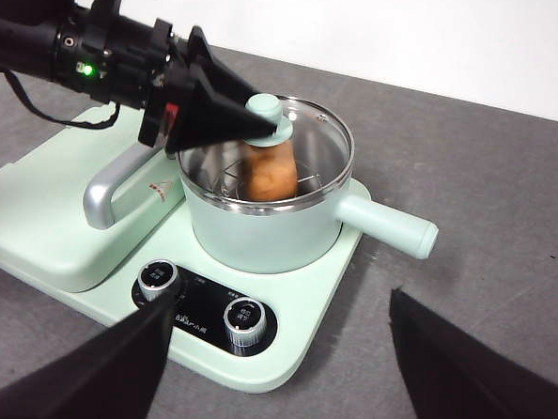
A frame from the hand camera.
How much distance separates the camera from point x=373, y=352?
Around 38.9 centimeters
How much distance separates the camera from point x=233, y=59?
Around 79.9 centimeters
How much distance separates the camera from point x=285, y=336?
Around 34.1 centimeters
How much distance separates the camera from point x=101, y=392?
Around 8.3 centimeters
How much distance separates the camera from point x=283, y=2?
Around 73.4 centimeters
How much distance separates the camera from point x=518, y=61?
Around 62.9 centimeters
